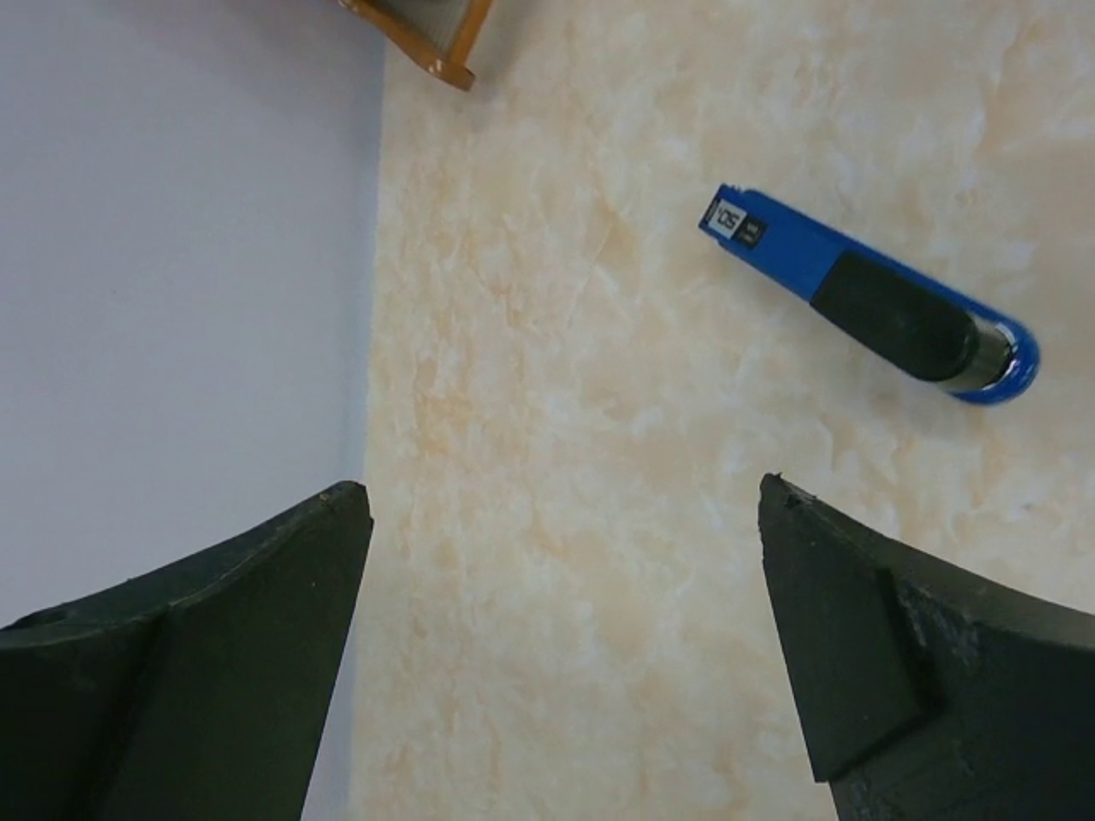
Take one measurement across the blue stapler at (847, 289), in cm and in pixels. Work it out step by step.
True size: about 15.2 cm
Endpoints: (703, 217), (1030, 381)
Size in pixels = sqrt((1030 - 703)^2 + (381 - 217)^2) = 366 px
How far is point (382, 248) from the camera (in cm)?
55.6
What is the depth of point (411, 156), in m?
0.527
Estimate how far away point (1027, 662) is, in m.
0.061
